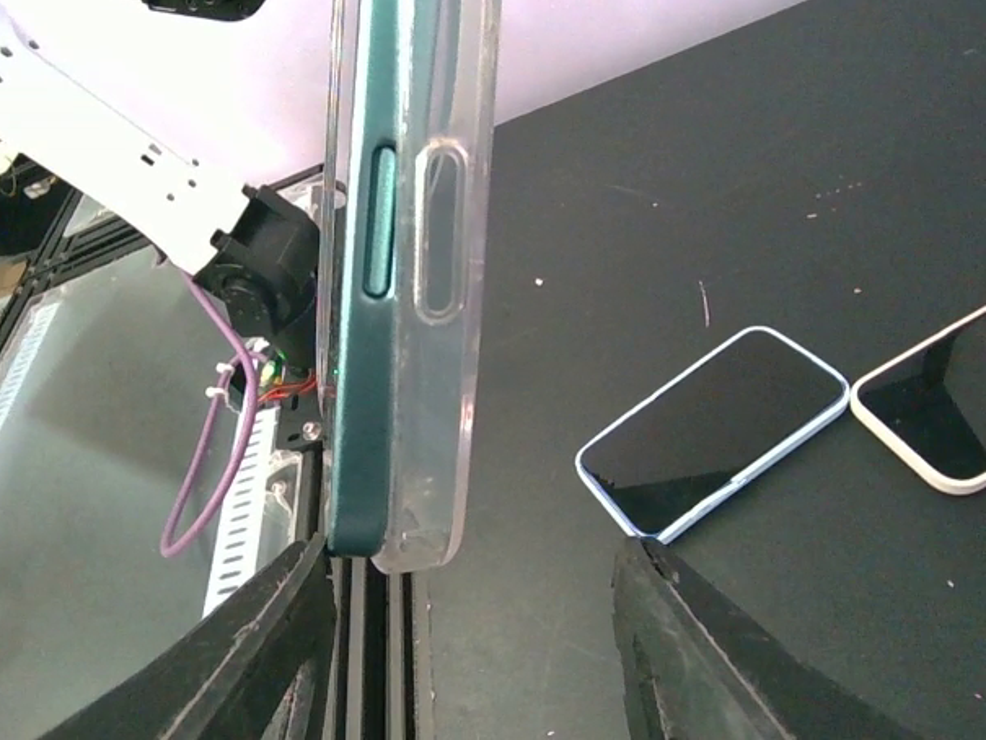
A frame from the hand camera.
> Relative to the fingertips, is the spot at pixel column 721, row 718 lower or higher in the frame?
Lower.
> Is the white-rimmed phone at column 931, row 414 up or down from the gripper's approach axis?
down
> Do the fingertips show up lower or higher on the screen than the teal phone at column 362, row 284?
Lower.
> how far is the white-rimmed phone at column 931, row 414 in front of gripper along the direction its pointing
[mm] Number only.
220
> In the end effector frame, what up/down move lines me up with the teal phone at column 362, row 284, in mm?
up by 46
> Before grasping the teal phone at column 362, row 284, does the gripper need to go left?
Yes.
